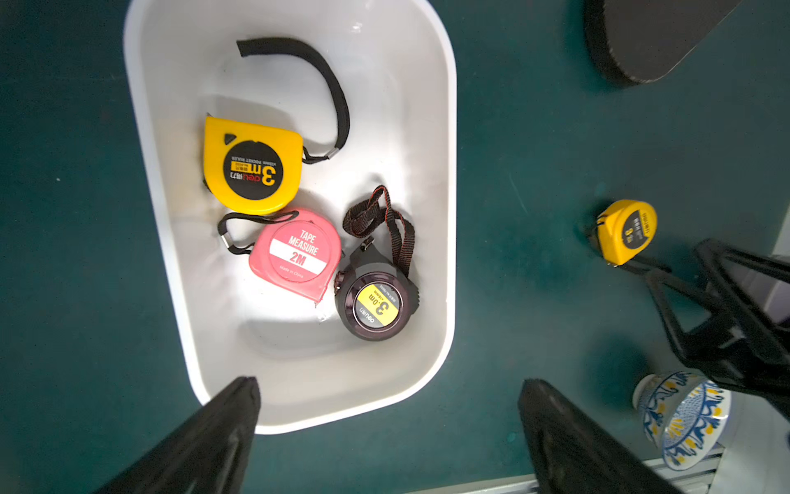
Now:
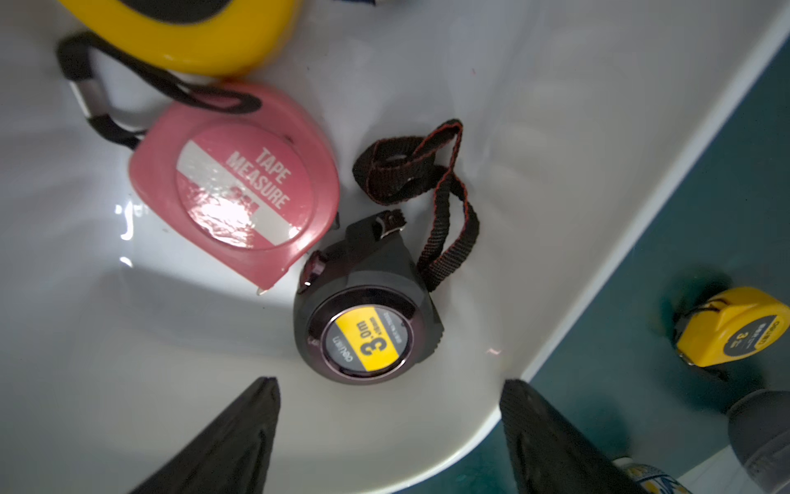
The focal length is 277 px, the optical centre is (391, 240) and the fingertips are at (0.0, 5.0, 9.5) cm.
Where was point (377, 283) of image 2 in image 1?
[369, 271]
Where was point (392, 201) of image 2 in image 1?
[366, 234]
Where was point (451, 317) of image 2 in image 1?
[421, 282]
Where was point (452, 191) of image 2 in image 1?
[395, 217]
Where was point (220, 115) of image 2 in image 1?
[283, 223]
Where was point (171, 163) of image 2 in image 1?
[267, 252]
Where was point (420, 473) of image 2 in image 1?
[421, 378]
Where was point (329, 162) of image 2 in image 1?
[332, 227]
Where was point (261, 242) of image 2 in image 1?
[310, 275]
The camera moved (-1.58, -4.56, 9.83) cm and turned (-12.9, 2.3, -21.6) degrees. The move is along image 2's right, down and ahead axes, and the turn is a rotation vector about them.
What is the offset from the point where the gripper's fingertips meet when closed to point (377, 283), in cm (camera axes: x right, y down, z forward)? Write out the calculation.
Same point in image 1: (369, 271)
Lens distortion: small
With the camera's turn undone = (369, 271) rotated by (12.9, -2.3, 21.6) degrees = (360, 197)
Disparity in y = 197 − 283 = -86 px
Pixels from centre = 197 − 240 = -43 px
Depth = (focal length × move down − pixels from centre × move ahead) / disparity = (277 × (-4.56) − (-43) × 9.83) / (-86) = (-1263.12 − (-422.69)) / (-86) = -840.43 / (-86) = 9.8 cm
Right of the camera = (x − centre x) × depth / focal length = (377 − 391) × 9.8 / 277 = -0.5 cm
Down from the camera = (y − centre y) × depth / focal length = (283 − 240) × 9.8 / 277 = 1.5 cm
From the fingertips = (right, down, depth) − fingertips = (-0.5, 1.5, 9.8) − (0.0, 5.0, 9.5) = (-0.5, -3.5, 0.3) cm
Between the fingers? no
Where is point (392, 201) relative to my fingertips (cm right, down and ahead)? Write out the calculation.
Same point in image 1: (366, 234)
Lens distortion: small
With the camera's turn undone = (366, 234) rotated by (12.9, -2.3, 21.6) degrees = (370, 160)
Disparity in y = 160 − 201 = -41 px
Pixels from centre = 160 − 240 = -80 px
Depth = (focal length × move down − pixels from centre × move ahead) / disparity = (277 × (-4.56) − (-80) × 9.83) / (-41) = (-1263.12 − (-786.4)) / (-41) = -476.72 / (-41) = 11.6 cm
Right of the camera = (x − centre x) × depth / focal length = (392 − 391) × 11.6 / 277 = 0.0 cm
Down from the camera = (y − centre y) × depth / focal length = (201 − 240) × 11.6 / 277 = -1.6 cm
From the fingertips = (right, down, depth) − fingertips = (0.0, -1.6, 11.6) − (0.0, 5.0, 9.5) = (0.0, -6.6, 2.1) cm
Between the fingers? no
